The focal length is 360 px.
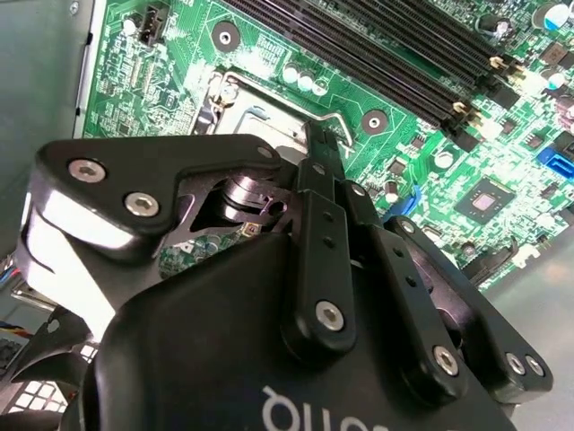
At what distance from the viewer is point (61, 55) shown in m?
0.152

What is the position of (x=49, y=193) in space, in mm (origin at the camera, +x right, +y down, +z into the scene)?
(-46, -4, 68)

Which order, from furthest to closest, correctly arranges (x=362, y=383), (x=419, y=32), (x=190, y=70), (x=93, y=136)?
(x=93, y=136), (x=190, y=70), (x=419, y=32), (x=362, y=383)

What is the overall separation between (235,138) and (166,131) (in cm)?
7.9

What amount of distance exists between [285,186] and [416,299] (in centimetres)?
5.8

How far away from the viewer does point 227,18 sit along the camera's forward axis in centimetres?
14.6

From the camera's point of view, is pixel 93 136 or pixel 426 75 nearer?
pixel 426 75

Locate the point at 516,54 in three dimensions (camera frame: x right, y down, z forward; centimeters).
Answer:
(9.3, -6.5, 14.2)

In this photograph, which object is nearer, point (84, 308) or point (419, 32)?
point (84, 308)

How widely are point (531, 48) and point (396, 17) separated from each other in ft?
0.184

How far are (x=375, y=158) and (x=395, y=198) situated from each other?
2.2 cm

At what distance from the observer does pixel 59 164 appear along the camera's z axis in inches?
2.80

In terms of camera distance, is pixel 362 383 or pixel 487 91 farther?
pixel 487 91

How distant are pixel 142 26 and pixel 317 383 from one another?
0.476 feet

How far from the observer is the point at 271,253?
0.087 meters

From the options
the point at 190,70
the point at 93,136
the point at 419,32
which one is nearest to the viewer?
the point at 419,32

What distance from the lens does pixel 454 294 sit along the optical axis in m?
0.112

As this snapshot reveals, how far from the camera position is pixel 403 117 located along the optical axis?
0.162m

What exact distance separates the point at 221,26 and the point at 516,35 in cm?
11.8

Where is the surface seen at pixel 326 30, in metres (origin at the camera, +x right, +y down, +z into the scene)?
(0.016, -0.073, 0.140)

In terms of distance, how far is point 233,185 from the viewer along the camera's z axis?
116 millimetres

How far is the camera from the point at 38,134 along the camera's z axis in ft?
0.535

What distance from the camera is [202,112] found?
168 millimetres
